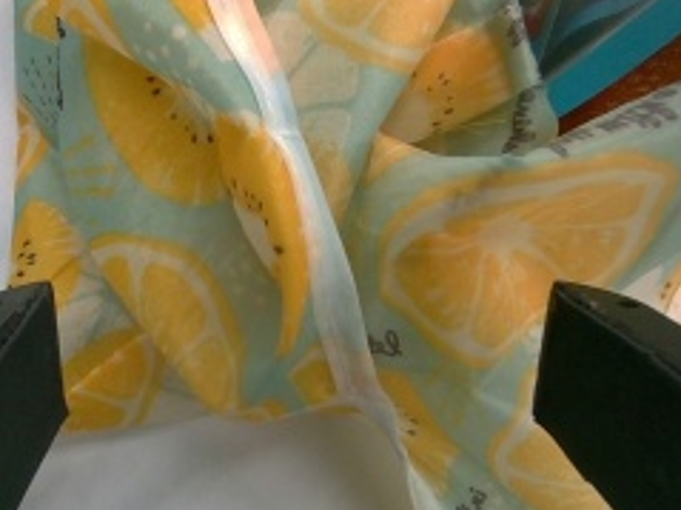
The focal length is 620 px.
The depth of the spot at pixel [605, 192] is 12.2 cm.
In this image, the depth of the bag at [320, 220] is roughly 8.3 cm.
The depth of the spot at pixel [169, 106] is 9.5 cm.
